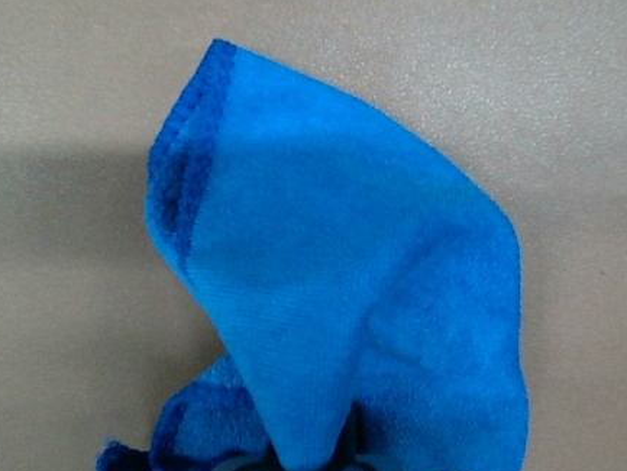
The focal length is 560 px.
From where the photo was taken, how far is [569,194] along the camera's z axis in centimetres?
15.3

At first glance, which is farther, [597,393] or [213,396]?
[597,393]

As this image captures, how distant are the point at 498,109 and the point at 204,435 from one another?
0.114 metres

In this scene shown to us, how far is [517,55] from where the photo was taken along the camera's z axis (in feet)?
0.484

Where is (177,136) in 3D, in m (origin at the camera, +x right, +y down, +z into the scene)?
(-0.033, -0.024, 0.139)

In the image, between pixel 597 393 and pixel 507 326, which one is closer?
pixel 507 326

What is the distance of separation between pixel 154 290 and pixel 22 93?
63 mm

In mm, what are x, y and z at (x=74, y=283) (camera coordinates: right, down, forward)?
(-66, 13, 161)

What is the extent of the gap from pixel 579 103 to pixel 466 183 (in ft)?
0.144

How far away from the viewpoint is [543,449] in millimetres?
166

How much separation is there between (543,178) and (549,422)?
0.073m

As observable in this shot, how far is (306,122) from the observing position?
5.34 inches

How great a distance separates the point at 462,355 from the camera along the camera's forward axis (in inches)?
5.21

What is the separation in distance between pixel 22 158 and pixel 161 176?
0.149 feet

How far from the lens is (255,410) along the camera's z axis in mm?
136

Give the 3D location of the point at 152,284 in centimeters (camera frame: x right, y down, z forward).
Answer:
(-4.5, 1.4, 16.0)

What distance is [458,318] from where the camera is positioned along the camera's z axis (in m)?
0.133

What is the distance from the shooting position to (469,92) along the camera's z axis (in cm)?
15.0

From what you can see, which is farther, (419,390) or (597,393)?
(597,393)

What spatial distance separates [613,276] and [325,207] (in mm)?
90

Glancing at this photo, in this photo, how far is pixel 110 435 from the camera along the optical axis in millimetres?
168
